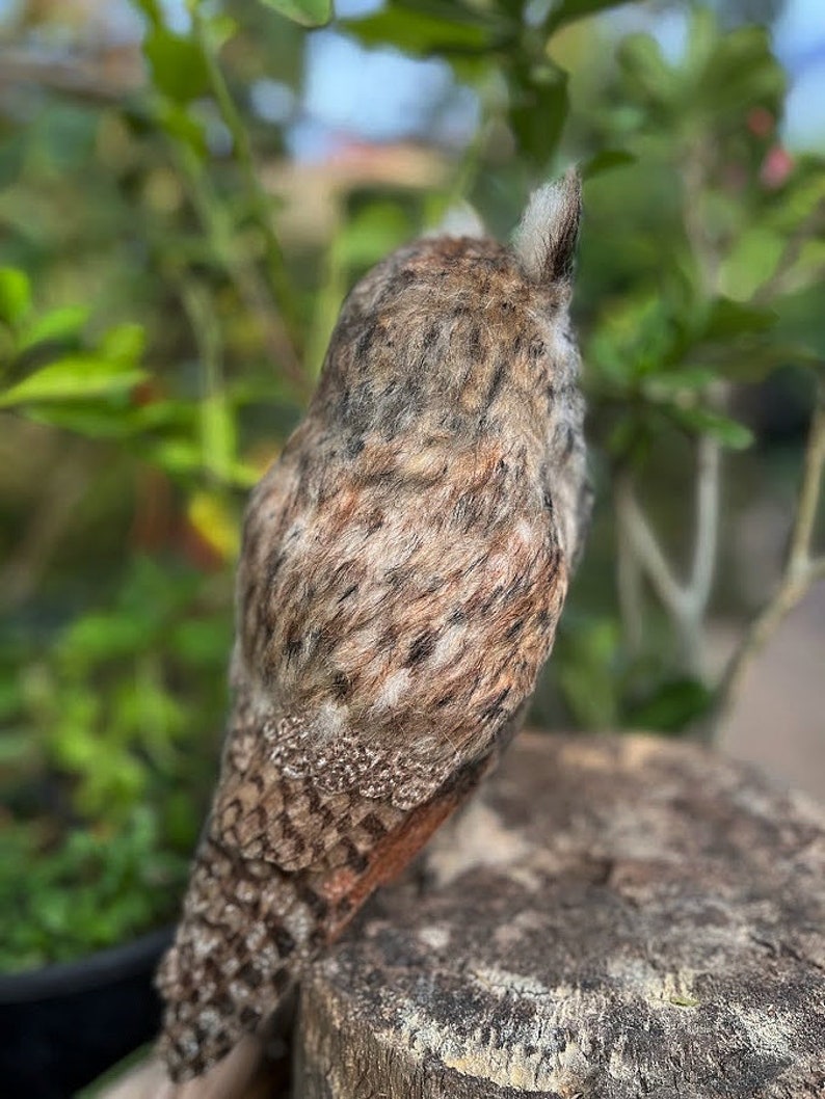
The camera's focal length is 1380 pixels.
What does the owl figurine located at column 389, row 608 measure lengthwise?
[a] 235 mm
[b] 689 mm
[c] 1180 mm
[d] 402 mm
a

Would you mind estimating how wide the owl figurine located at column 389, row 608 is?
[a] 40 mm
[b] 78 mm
b

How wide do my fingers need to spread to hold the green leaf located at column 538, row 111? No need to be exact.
18 mm

